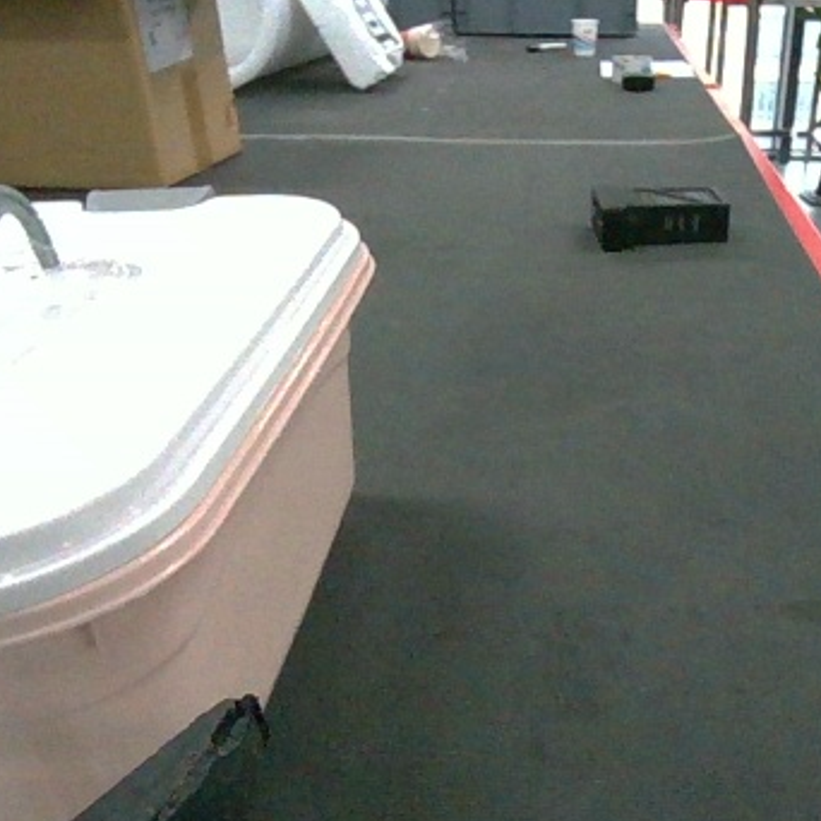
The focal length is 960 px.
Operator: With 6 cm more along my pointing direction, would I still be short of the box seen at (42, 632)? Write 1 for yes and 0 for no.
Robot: 1
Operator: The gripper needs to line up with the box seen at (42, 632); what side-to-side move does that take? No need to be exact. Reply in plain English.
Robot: To line the gripper up with the box seen at (42, 632), it needs to move 5 in to the left.
